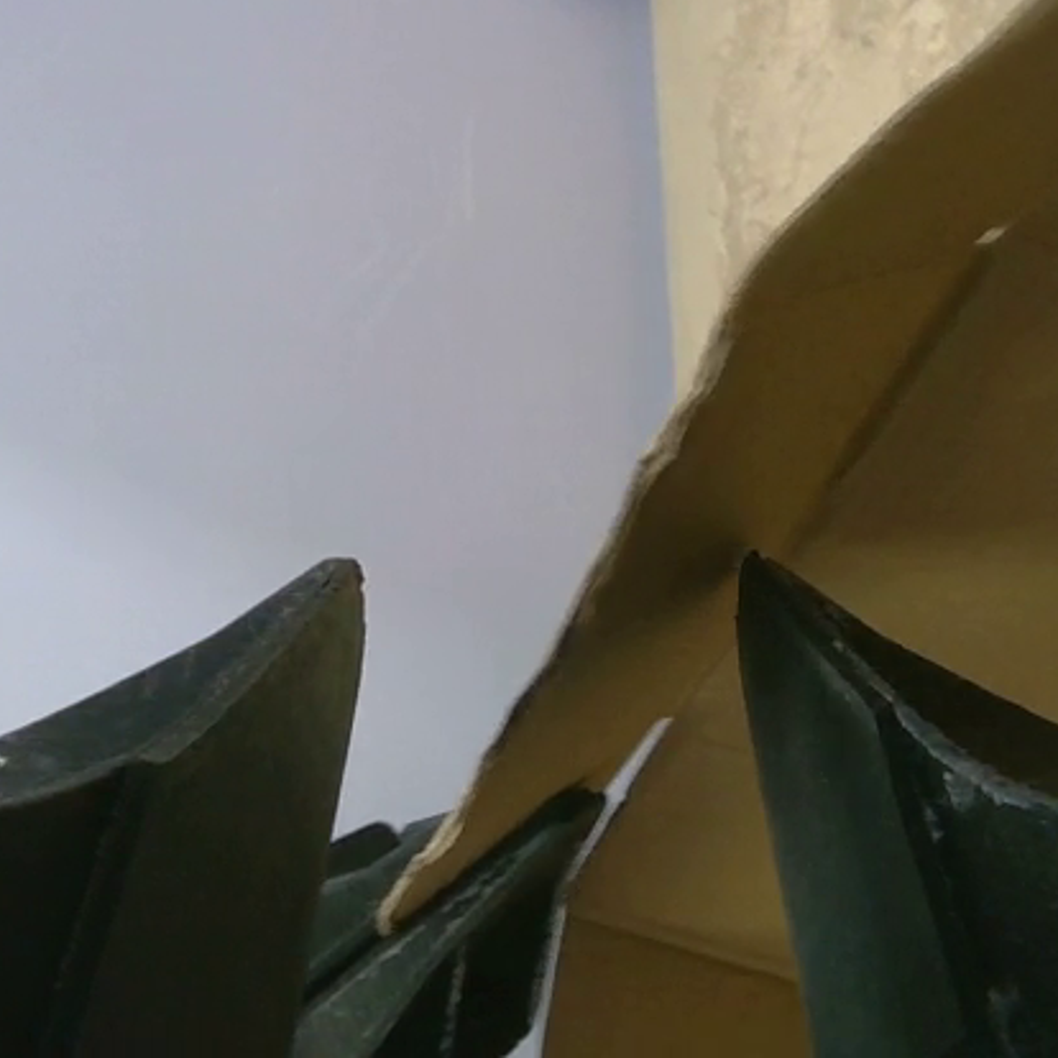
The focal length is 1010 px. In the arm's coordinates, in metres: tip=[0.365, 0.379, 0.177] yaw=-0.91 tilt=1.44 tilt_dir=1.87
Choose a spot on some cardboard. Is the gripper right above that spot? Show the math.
Cardboard: at (1020, 394)
Spot straight below the gripper: (860, 553)
Gap right in the picture ≈ 0.007 m
Gap up in the picture ≈ 0.030 m
Picture right, in the arm's axes = (cos(yaw), sin(yaw)) = (cos(-0.91), sin(-0.91)) = (0.614, -0.790)
Picture up, in the arm's axes = (-sin(yaw), cos(yaw)) = (0.790, 0.614)
Move = gap right * picture right + gap up * picture up = 0.007 * (0.614, -0.790) + 0.030 * (0.790, 0.614) = (0.028, 0.013) m
Target = tip + move = (0.365, 0.379) + (0.028, 0.013) = (0.393, 0.392) m
Length of the move = sqrt(0.028^2 + 0.013^2) = 0.031 m
Lined up (within 0.02 m)? 0.031 >= 0.02, so no
